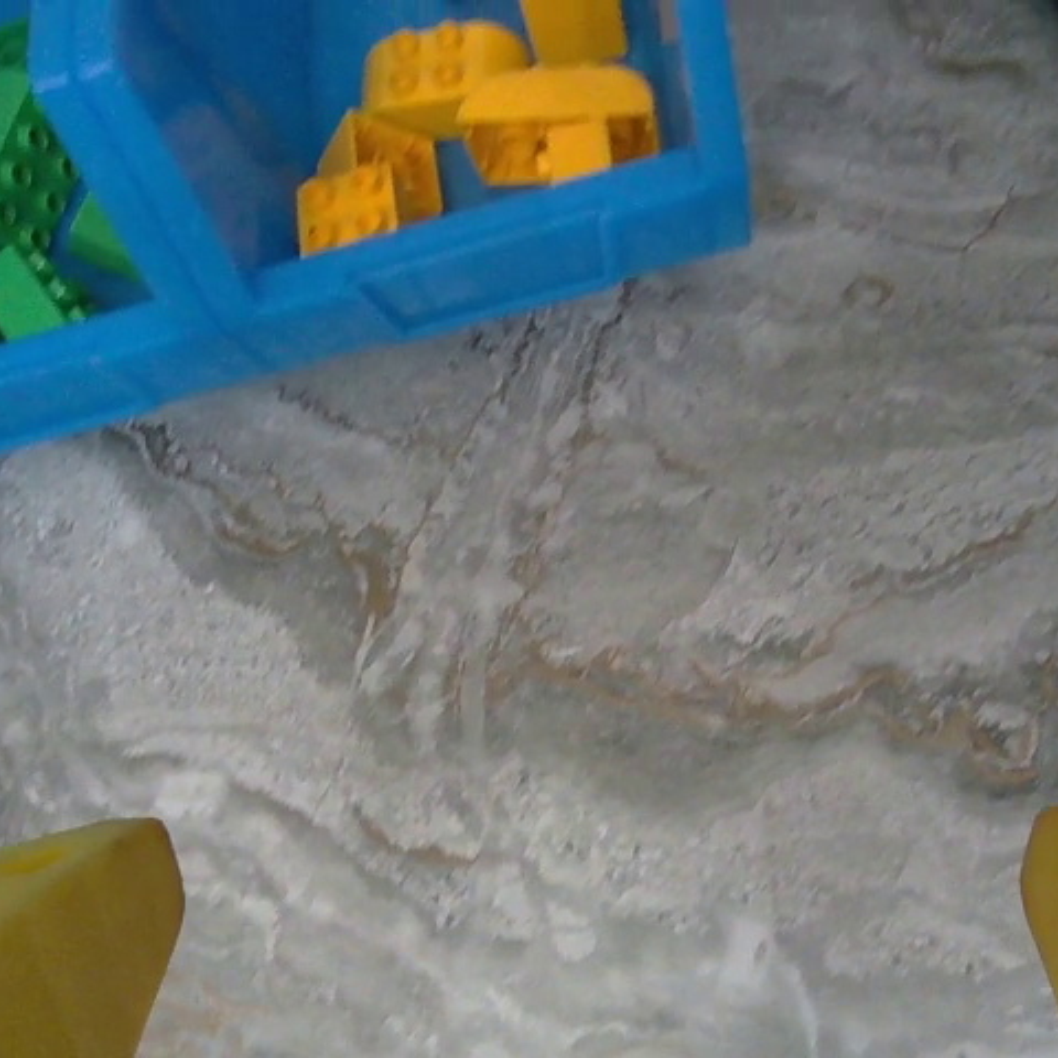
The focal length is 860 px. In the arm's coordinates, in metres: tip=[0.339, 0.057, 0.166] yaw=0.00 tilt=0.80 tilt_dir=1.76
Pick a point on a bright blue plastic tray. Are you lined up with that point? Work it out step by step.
Bright blue plastic tray: at (197, 109)
Where the gripper would land, going straight down: (708, 844)
Error right in the picture ≈ -0.123 m
Error up in the picture ≈ 0.194 m
Picture right, in the arm's axes = (cos(yaw), sin(yaw)) = (cos(0.00), sin(0.00)) = (1.000, 0.000)
Picture up, in the arm's axes = (-sin(yaw), cos(yaw)) = (0.000, 1.000)
Move = error right × picture right + error up × picture up = -0.123 × (1.000, 0.000) + 0.194 × (0.000, 1.000) = (-0.123, 0.194) m
Goal = tip + move = (0.339, 0.057) + (-0.123, 0.194) = (0.216, 0.251) m
Length of the move = √((-0.123)² + 0.194²) = 0.230 m
Lined up (within 0.02 m)? 0.230 ≥ 0.02, so no
